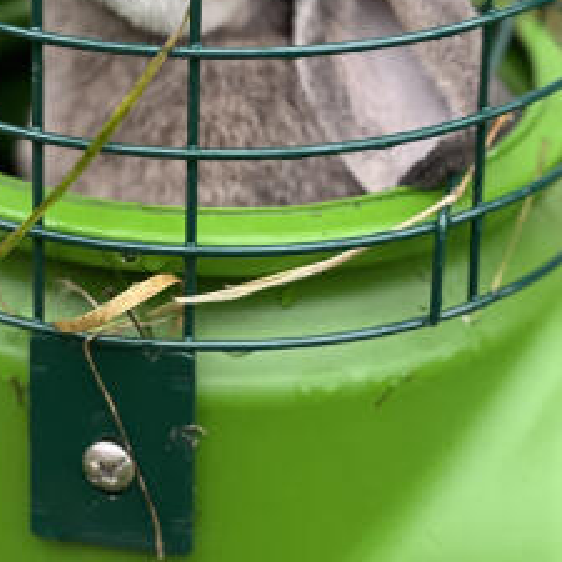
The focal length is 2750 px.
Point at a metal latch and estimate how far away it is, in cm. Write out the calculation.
Location: (113, 443)
Opposite edges: (91, 343), (138, 550)
Apparent size = √((138 - 91)² + (550 - 343)²) = 212 px
Physical size ≈ 5.4 cm
Distance = focal length · physical size / apparent size = 2750 · 5.4 / 212 = 70.0 cm
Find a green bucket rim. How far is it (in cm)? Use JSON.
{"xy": [216, 223], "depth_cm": 70.6}
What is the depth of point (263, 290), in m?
0.708
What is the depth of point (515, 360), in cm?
73.9
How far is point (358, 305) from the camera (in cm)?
71.6
